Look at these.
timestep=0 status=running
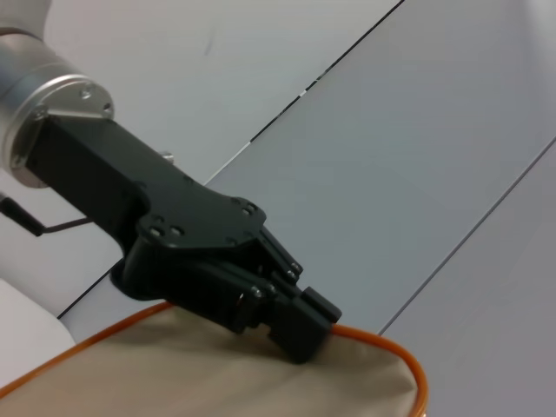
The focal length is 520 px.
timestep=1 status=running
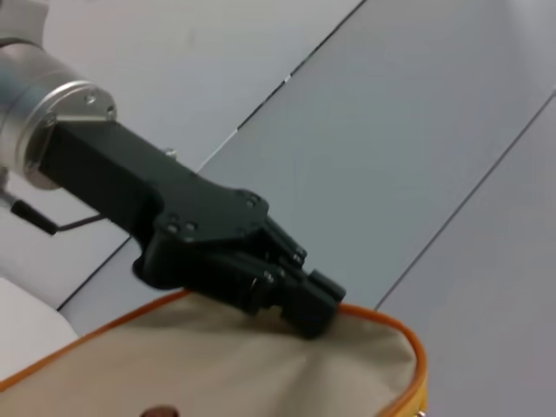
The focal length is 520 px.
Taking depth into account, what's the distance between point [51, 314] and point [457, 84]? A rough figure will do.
65 cm

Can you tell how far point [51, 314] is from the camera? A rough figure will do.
74 cm

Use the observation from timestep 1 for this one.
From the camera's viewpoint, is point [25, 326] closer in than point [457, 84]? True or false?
true

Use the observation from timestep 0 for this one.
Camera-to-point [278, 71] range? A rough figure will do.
85 cm

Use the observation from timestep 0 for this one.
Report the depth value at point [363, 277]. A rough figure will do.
61 cm

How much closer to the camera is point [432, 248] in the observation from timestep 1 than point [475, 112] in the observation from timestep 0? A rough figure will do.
11 cm

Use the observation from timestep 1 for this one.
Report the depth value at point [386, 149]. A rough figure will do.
72 cm

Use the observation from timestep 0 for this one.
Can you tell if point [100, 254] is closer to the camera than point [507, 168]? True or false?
false

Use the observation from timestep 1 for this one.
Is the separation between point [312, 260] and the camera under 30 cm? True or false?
false

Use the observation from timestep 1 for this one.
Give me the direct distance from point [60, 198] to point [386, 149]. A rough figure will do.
45 cm

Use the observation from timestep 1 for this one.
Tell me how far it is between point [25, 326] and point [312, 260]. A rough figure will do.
34 cm

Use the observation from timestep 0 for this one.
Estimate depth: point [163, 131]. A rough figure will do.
77 cm

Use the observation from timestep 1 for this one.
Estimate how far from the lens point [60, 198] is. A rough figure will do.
73 cm

